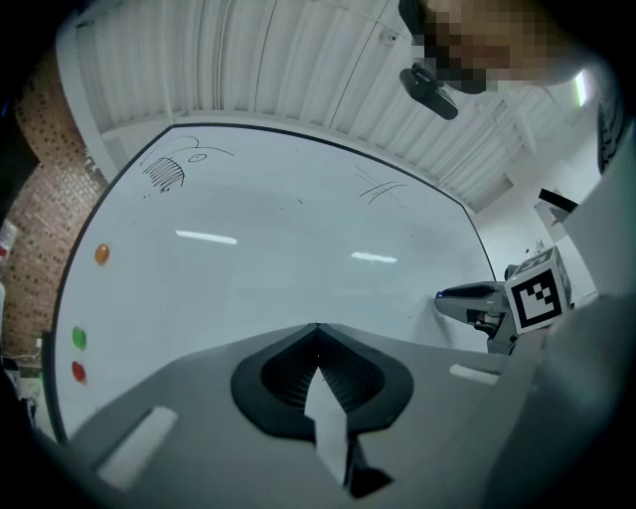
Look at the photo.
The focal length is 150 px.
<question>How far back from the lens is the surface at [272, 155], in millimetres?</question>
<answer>273 mm.</answer>
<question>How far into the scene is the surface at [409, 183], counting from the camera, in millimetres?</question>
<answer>414 mm.</answer>
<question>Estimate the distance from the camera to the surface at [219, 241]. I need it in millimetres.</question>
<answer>170 mm.</answer>
